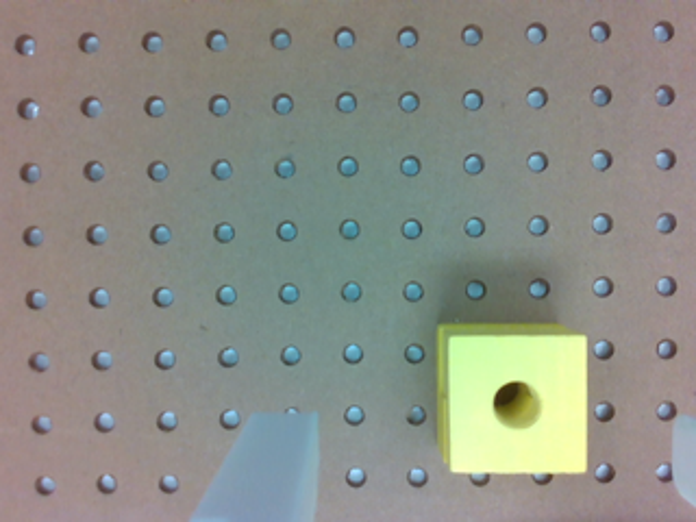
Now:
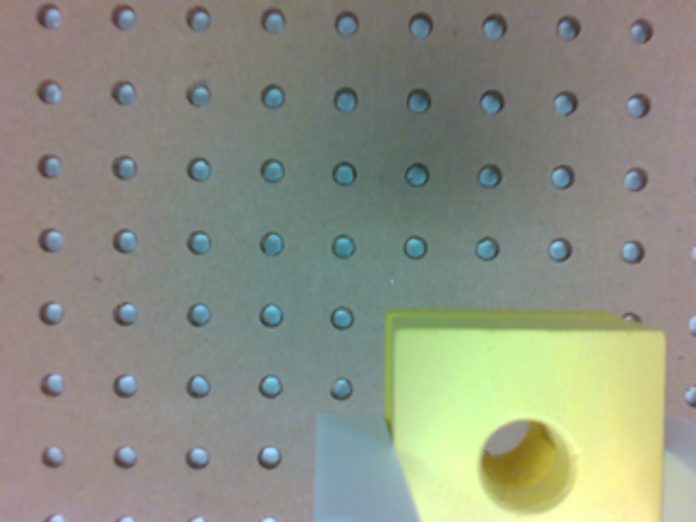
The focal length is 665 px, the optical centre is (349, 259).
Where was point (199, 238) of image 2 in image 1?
[288, 289]
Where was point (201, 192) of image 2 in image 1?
[289, 250]
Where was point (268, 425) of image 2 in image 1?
[353, 448]
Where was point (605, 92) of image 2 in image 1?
[634, 150]
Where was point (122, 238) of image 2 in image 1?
[223, 292]
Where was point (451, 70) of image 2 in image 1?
[500, 137]
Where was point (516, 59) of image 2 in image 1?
[556, 125]
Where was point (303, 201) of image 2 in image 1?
[376, 254]
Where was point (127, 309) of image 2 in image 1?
[229, 353]
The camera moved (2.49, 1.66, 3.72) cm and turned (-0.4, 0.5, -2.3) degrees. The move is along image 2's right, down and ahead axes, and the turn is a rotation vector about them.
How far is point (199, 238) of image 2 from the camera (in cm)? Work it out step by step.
Same point in image 1: (288, 289)
Lens distortion: small
Corrected for the turn = (288, 289) rotated by (0.4, -0.5, 2.3) degrees = (281, 282)
Shift in x = 281 - 199 = 82 px
Pixels from centre = 281 - 349 = -68 px
Depth = (focal length · move right - pixels from centre · move ahead) / shift = (665 · 2.49 - (-68) · 3.72) / 82 = (1655.85 - (-252.96)) / 82 = 1908.81 / 82 = 23.3 cm
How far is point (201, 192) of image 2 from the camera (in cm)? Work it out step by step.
Same point in image 1: (289, 250)
Lens distortion: small
Corrected for the turn = (289, 250) rotated by (0.4, -0.5, 2.3) degrees = (284, 243)
Shift in x = 284 - 201 = 83 px
Pixels from centre = 284 - 349 = -65 px
Depth = (focal length · move right - pixels from centre · move ahead) / shift = (665 · 2.49 - (-65) · 3.72) / 83 = (1655.85 - (-241.8)) / 83 = 1897.65 / 83 = 22.9 cm
